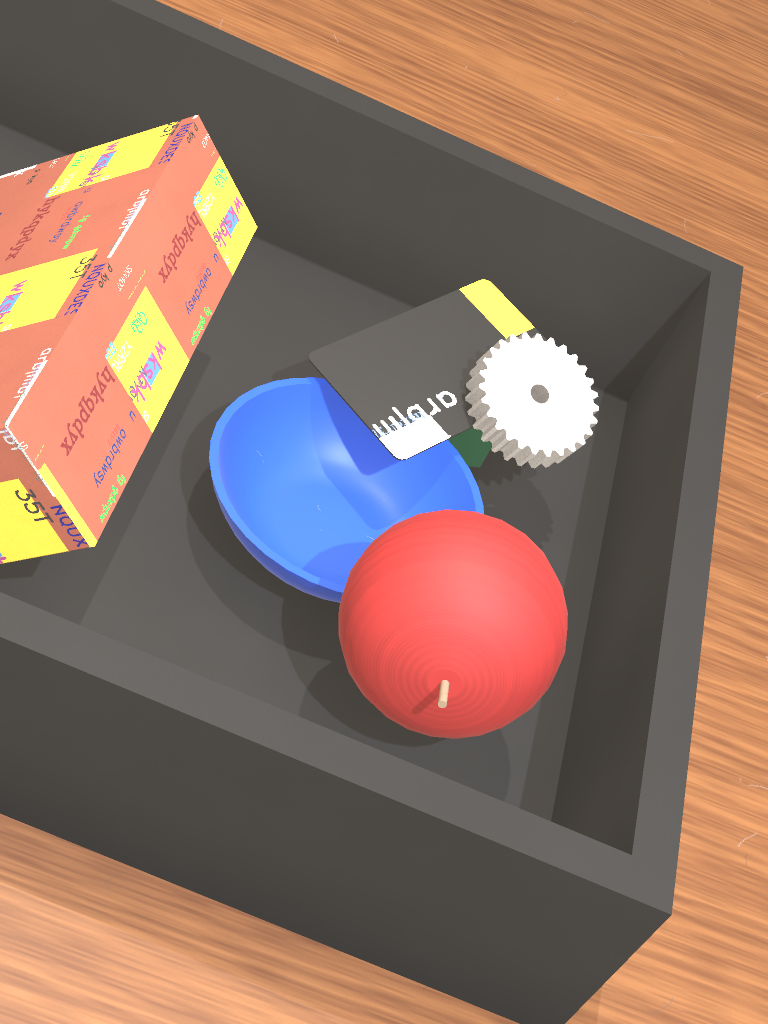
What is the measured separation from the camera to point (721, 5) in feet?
3.144

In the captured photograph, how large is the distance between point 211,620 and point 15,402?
12.0cm

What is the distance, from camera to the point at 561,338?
66.3 cm

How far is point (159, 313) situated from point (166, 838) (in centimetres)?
15.9

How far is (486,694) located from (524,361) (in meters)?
0.149

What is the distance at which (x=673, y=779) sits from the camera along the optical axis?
1.483ft

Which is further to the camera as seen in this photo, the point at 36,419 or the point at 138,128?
the point at 138,128

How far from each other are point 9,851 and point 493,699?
0.463 feet

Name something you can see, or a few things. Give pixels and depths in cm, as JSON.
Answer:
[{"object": "bowl", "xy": [321, 482], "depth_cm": 57.8}]

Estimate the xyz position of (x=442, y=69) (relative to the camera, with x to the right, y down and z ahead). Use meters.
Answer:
(0.029, -0.216, 0.803)

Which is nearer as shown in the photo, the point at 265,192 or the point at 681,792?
the point at 681,792

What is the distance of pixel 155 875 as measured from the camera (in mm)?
463

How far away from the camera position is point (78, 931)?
0.444 meters

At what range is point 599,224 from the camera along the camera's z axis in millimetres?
624

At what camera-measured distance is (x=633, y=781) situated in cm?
45.5

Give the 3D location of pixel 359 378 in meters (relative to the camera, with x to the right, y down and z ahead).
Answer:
(-0.009, -0.046, 0.571)

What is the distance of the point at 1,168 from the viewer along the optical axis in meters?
0.635

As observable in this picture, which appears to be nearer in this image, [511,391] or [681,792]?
[681,792]
